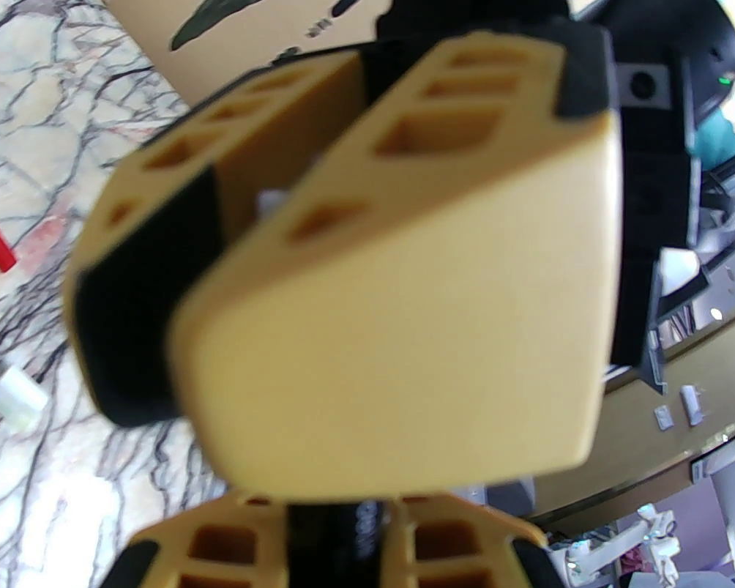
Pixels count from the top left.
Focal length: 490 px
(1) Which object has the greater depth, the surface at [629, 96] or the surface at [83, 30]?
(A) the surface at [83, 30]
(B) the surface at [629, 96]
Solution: (A) the surface at [83, 30]
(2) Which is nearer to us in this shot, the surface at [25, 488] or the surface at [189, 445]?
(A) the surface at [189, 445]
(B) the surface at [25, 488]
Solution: (B) the surface at [25, 488]
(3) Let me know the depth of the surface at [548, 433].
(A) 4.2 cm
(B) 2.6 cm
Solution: (A) 4.2 cm
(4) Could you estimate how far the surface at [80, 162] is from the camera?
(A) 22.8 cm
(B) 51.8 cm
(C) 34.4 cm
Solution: (C) 34.4 cm
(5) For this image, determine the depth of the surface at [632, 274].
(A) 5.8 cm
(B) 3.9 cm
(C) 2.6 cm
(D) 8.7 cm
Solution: (D) 8.7 cm
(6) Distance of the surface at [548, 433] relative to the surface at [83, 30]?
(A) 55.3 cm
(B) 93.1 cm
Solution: (A) 55.3 cm
